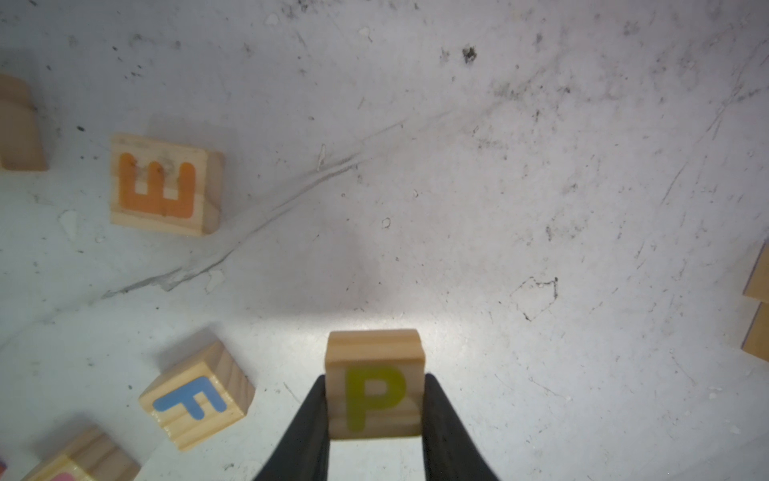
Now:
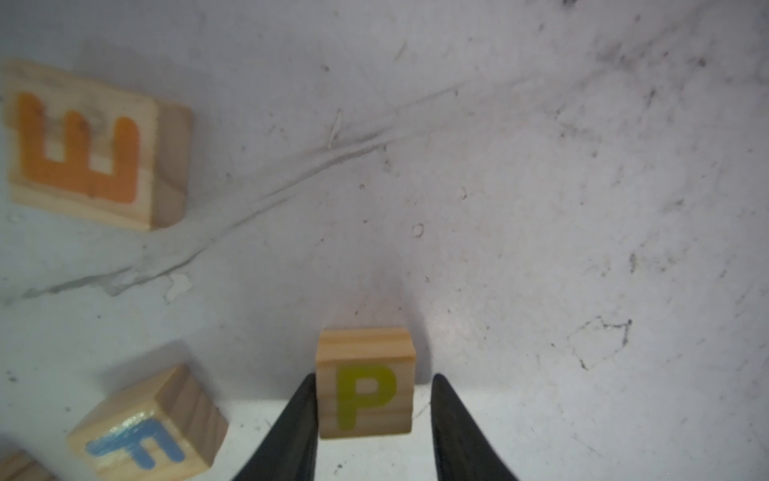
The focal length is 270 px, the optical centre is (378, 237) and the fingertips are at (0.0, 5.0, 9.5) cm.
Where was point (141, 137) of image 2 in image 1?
[196, 174]
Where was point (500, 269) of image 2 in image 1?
[450, 246]
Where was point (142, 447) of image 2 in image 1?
[195, 401]
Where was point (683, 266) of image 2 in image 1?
[588, 232]
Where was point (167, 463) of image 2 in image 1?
[213, 413]
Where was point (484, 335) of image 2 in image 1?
[445, 299]
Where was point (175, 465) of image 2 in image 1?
[219, 414]
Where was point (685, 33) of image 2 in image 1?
[552, 72]
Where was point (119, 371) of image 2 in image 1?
[171, 351]
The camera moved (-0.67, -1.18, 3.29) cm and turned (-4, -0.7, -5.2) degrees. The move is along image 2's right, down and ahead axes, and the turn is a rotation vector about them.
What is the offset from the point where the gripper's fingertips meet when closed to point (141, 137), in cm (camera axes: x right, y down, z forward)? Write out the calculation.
Same point in image 1: (196, 174)
Lens distortion: small
Corrected for the turn = (196, 174) rotated by (4, 0.7, 5.2) degrees = (204, 138)
Shift in x = 204 - 141 = 63 px
Pixels from centre = 204 - 378 = -174 px
Depth = (focal length * move right - pixels from centre * move ahead) / shift = (270 * (-0.67) - (-174) * 3.29) / 63 = (-180.9 - (-572.46)) / 63 = 391.56 / 63 = 6.2 cm
Right of the camera = (x - centre x) * depth / focal length = (141 - 378) * 6.2 / 270 = -5.4 cm
Down from the camera = (y - centre y) * depth / focal length = (137 - 237) * 6.2 / 270 = -2.3 cm
From the fingertips = (right, down, depth) - fingertips = (-5.4, -2.3, 6.2) - (0.0, 5.0, 9.5) = (-5.4, -7.3, -3.3) cm
Is that point where the fingertips would close? no
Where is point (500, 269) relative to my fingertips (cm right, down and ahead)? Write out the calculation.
Same point in image 1: (450, 246)
Lens distortion: small
Corrected for the turn = (450, 246) rotated by (4, 0.7, 5.2) degrees = (453, 234)
Shift in x = 453 - 500 = -47 px
Pixels from centre = 453 - 378 = 75 px
Depth = (focal length * move right - pixels from centre * move ahead) / shift = (270 * (-0.67) - 75 * 3.29) / (-47) = (-180.9 - 246.75) / (-47) = -427.65 / (-47) = 9.1 cm
Right of the camera = (x - centre x) * depth / focal length = (500 - 378) * 9.1 / 270 = 4.1 cm
Down from the camera = (y - centre y) * depth / focal length = (269 - 237) * 9.1 / 270 = 1.1 cm
From the fingertips = (right, down, depth) - fingertips = (4.1, 1.1, 9.1) - (0.0, 5.0, 9.5) = (4.1, -3.9, -0.4) cm
Is that point where the fingertips would close? no
